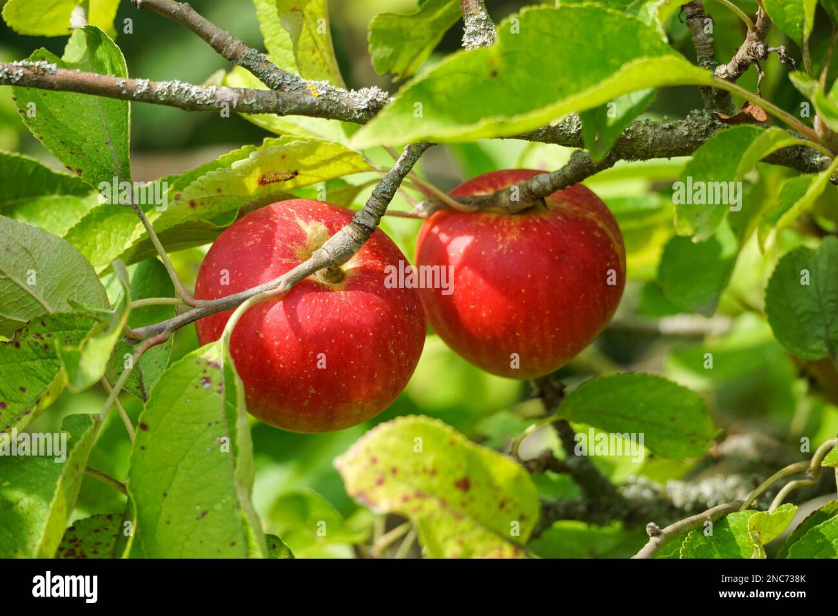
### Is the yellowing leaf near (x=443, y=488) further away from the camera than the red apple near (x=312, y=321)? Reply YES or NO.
NO

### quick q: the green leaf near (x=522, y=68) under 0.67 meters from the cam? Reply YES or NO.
YES

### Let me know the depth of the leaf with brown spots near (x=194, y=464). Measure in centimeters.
Around 37 centimeters.

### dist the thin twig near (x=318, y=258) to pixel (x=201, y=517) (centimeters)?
They're about 9 centimeters apart.

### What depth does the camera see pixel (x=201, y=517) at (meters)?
It's roughly 0.36 meters from the lens.

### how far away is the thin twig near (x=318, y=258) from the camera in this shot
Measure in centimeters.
40 centimeters, roughly.

